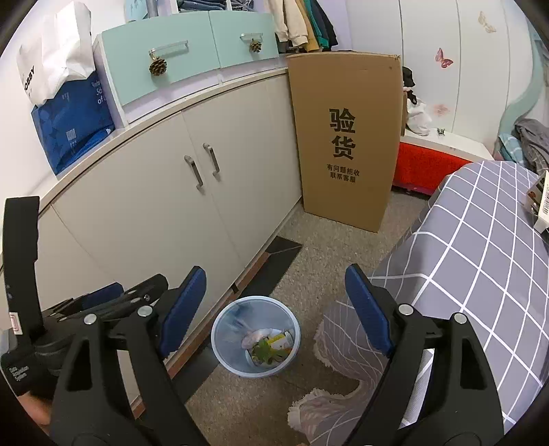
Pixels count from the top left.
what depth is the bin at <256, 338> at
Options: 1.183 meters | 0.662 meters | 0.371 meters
0.662 meters
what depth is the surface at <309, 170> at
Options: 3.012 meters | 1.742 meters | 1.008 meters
1.008 meters
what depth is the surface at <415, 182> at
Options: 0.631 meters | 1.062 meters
1.062 meters
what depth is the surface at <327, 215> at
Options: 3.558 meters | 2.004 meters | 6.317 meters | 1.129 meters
1.129 meters
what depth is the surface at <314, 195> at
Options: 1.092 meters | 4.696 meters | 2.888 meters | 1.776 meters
1.092 meters
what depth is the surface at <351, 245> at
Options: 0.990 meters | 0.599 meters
0.990 meters
